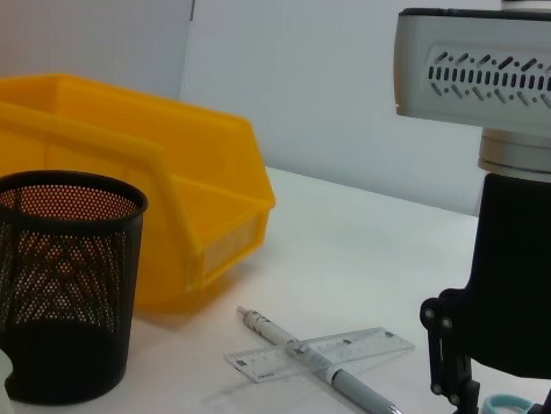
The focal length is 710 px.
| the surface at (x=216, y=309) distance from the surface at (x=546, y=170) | 11.2 inches. |
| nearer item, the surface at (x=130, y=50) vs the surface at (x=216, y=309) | The surface at (x=216, y=309). |
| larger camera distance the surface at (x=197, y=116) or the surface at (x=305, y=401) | The surface at (x=197, y=116). |
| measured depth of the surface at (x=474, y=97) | 10.8 inches. |
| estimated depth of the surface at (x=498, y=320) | 12.0 inches. |
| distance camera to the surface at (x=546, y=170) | 10.9 inches. |
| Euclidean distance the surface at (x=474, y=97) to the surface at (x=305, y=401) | 8.6 inches. |
